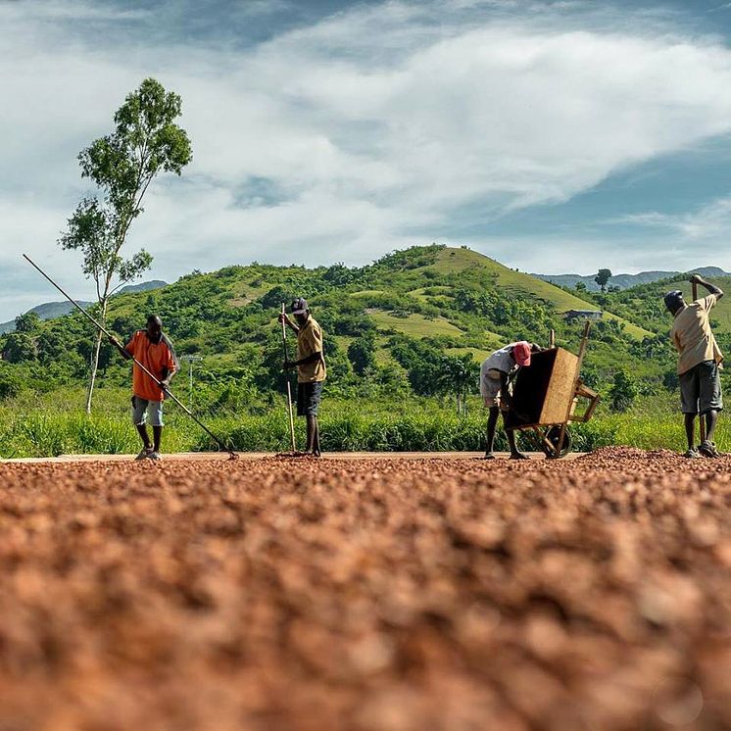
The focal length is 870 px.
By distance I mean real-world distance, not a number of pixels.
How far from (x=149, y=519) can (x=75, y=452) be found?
9734 millimetres

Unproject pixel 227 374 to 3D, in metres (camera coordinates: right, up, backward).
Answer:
(-6.86, -0.46, -43.56)

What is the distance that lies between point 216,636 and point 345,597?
1.19 feet

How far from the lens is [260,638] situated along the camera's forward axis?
5.54ft

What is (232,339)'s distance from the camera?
59469mm

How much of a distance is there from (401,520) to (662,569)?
956 millimetres

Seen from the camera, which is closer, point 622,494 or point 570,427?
point 622,494

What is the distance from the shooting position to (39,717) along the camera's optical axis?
1.35 m

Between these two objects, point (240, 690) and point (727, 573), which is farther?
point (727, 573)

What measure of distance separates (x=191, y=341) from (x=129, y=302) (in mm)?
20048

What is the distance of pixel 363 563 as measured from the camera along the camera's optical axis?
7.27 ft

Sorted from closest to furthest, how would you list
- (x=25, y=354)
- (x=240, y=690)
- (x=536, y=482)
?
(x=240, y=690), (x=536, y=482), (x=25, y=354)

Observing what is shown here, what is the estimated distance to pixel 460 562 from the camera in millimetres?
2254

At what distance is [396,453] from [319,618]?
997 cm

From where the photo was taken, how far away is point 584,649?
5.39 ft

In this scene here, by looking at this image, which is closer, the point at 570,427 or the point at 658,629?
the point at 658,629

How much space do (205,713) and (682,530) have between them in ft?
6.21

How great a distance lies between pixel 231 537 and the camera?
2.71 metres

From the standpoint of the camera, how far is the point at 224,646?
65.1 inches

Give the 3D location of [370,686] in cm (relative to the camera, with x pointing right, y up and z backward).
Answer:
(1, -55, -150)

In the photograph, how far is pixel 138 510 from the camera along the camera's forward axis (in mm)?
3297

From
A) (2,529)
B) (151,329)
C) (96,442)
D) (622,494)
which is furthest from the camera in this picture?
(96,442)

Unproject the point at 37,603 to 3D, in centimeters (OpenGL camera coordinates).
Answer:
(-71, -52, -190)
